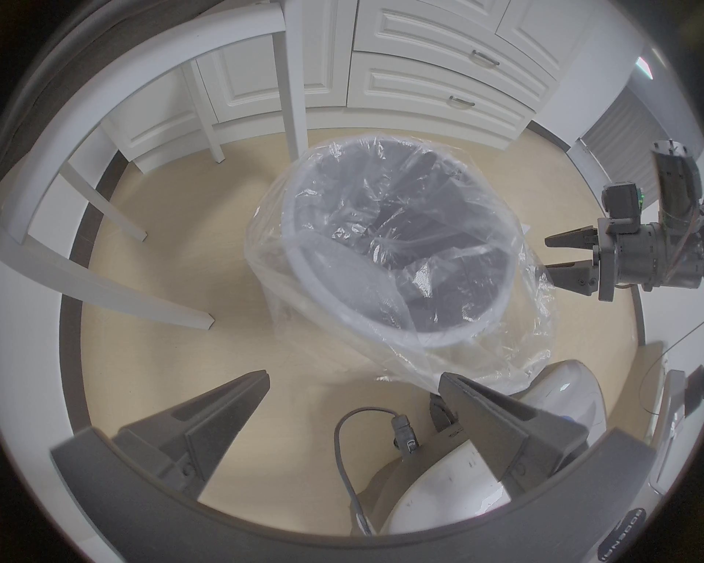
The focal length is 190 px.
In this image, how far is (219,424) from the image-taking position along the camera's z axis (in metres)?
0.050

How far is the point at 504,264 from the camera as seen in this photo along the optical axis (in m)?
0.154

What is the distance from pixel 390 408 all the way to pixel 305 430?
0.163 m

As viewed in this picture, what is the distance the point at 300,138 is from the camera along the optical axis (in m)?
0.247

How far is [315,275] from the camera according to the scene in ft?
0.443

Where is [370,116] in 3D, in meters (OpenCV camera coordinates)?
(0.064, -0.557, 0.514)

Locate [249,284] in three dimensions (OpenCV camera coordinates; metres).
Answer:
(-0.210, 0.006, 0.361)

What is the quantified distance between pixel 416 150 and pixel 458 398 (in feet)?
0.786

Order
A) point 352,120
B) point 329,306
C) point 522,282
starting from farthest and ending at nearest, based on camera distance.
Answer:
point 352,120
point 522,282
point 329,306

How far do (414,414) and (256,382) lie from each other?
351 millimetres

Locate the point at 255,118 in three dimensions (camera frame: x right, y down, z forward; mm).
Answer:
(-301, -510, 437)

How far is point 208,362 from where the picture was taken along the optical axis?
303 millimetres

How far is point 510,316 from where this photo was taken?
0.392 m

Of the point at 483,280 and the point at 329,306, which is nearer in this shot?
the point at 329,306

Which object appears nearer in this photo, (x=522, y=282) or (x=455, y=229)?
(x=455, y=229)

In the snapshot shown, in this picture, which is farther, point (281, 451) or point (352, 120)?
point (352, 120)

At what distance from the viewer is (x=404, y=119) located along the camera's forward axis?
20.92 inches

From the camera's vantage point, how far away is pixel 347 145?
0.174 m

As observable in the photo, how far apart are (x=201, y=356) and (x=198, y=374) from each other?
0.039 m

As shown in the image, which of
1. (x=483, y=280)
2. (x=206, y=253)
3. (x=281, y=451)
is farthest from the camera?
(x=206, y=253)

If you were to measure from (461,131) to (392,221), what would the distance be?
737mm

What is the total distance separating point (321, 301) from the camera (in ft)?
0.418

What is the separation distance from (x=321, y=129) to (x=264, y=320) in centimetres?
62.6
